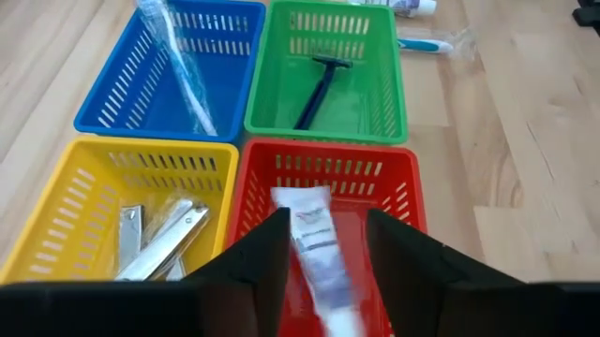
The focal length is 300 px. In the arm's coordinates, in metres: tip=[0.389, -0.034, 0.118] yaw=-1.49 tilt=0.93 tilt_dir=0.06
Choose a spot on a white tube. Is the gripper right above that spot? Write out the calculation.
White tube: at (314, 245)
Going straight down, the gripper lands at: (313, 292)
Gap right in the image ≈ -0.002 m
Gap up in the image ≈ 0.018 m
Image right, in the arm's axes = (cos(yaw), sin(yaw)) = (cos(-1.49), sin(-1.49)) = (0.081, -0.997)
Image up, in the arm's axes = (-sin(yaw), cos(yaw)) = (0.997, 0.081)
Move = gap right * image right + gap up * image up = -0.002 * (0.081, -0.997) + 0.018 * (0.997, 0.081) = (0.018, 0.003) m
Goal = tip + move = (0.389, -0.034) + (0.018, 0.003) = (0.407, -0.031) m
Distance to move = sqrt(0.018^2 + 0.003^2) = 0.018 m
Lined up (within 0.02 m)? 0.018 < 0.02, so yes
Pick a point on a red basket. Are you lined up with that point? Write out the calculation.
Red basket: at (394, 187)
Going straight down, the gripper lands at: (313, 292)
Gap right in the image ≈ 0.054 m
Gap up in the image ≈ 0.061 m
Image right, in the arm's axes = (cos(yaw), sin(yaw)) = (cos(-1.49), sin(-1.49)) = (0.081, -0.997)
Image up, in the arm's axes = (-sin(yaw), cos(yaw)) = (0.997, 0.081)
Move = gap right * image right + gap up * image up = 0.054 * (0.081, -0.997) + 0.061 * (0.997, 0.081) = (0.065, -0.049) m
Goal = tip + move = (0.389, -0.034) + (0.065, -0.049) = (0.454, -0.083) m
Distance to move = sqrt(0.065^2 + (-0.049)^2) = 0.081 m
Lined up (within 0.02 m)? 0.081 >= 0.02, so no
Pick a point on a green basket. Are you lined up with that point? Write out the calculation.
Green basket: at (384, 103)
Going straight down, the gripper lands at: (313, 292)
Gap right in the image ≈ 0.058 m
Gap up in the image ≈ 0.139 m
Image right, in the arm's axes = (cos(yaw), sin(yaw)) = (cos(-1.49), sin(-1.49)) = (0.081, -0.997)
Image up, in the arm's axes = (-sin(yaw), cos(yaw)) = (0.997, 0.081)
Move = gap right * image right + gap up * image up = 0.058 * (0.081, -0.997) + 0.139 * (0.997, 0.081) = (0.143, -0.047) m
Goal = tip + move = (0.389, -0.034) + (0.143, -0.047) = (0.532, -0.081) m
Distance to move = sqrt(0.143^2 + (-0.047)^2) = 0.151 m
Lined up (within 0.02 m)? 0.151 >= 0.02, so no
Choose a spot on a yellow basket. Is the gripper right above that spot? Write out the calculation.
Yellow basket: at (89, 202)
Going straight down, the gripper lands at: (313, 292)
Gap right in the image ≈ -0.154 m
Gap up in the image ≈ 0.051 m
Image right, in the arm's axes = (cos(yaw), sin(yaw)) = (cos(-1.49), sin(-1.49)) = (0.081, -0.997)
Image up, in the arm's axes = (-sin(yaw), cos(yaw)) = (0.997, 0.081)
Move = gap right * image right + gap up * image up = -0.154 * (0.081, -0.997) + 0.051 * (0.997, 0.081) = (0.038, 0.158) m
Goal = tip + move = (0.389, -0.034) + (0.038, 0.158) = (0.427, 0.124) m
Distance to move = sqrt(0.038^2 + 0.158^2) = 0.163 m
Lined up (within 0.02 m)? 0.163 >= 0.02, so no
